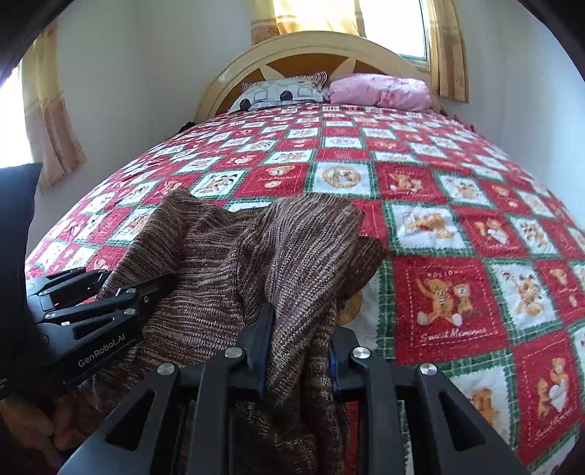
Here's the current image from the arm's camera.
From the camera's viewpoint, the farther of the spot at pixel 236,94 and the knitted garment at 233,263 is the spot at pixel 236,94.
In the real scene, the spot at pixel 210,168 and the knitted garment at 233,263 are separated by 313mm, point to point.
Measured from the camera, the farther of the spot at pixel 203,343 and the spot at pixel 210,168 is the spot at pixel 210,168.
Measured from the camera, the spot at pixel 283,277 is 111mm away.
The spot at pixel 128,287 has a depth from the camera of 120mm.
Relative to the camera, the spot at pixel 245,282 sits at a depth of 129mm.
